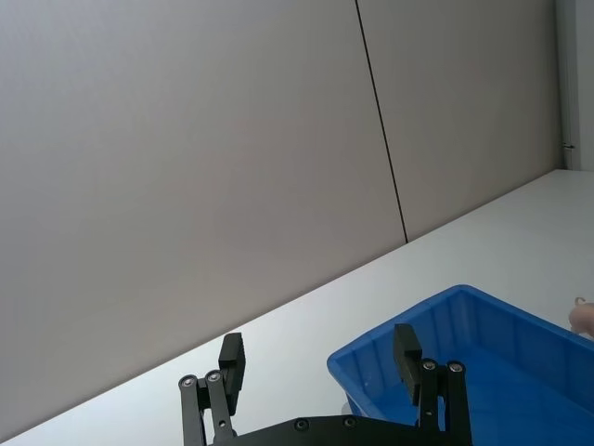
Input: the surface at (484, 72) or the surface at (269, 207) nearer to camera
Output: The surface at (269, 207)
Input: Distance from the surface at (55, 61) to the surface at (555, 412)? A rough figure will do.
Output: 24 in
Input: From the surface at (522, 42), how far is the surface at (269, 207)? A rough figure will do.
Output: 23 in
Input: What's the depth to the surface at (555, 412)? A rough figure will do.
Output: 12 in
